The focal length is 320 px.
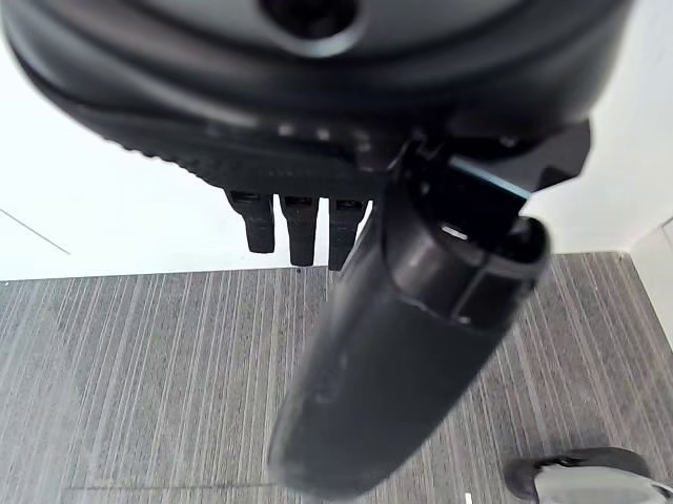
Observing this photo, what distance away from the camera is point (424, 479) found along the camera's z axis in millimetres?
539

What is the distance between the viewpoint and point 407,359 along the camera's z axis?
0.060 meters

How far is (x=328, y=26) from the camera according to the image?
0.042m

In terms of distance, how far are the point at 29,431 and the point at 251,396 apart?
1.414 ft

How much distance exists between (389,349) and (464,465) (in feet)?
2.002

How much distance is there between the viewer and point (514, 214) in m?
0.057

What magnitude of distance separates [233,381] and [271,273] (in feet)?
0.768

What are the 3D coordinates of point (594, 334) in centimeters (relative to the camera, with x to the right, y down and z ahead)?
(47.4, 13.6, 62.2)

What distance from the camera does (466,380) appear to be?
0.221 ft

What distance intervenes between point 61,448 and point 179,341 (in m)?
0.270

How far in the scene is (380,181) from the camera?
0.225 ft

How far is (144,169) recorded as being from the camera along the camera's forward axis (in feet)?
1.622

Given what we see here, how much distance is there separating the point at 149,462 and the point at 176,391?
121 mm

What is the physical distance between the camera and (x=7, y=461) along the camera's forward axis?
57.9cm

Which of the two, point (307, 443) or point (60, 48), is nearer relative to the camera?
point (60, 48)

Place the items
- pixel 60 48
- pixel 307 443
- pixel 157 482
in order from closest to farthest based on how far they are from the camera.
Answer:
1. pixel 60 48
2. pixel 307 443
3. pixel 157 482

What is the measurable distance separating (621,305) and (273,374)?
0.708m

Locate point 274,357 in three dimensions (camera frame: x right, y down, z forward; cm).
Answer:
(-15.0, 18.4, 63.3)

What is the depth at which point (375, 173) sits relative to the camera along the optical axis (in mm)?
62

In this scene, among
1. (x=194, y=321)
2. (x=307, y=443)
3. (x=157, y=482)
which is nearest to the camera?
(x=307, y=443)

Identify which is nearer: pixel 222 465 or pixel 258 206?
pixel 258 206

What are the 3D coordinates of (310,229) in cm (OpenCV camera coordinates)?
(-1.7, -1.5, 13.3)

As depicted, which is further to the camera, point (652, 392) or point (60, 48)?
point (652, 392)
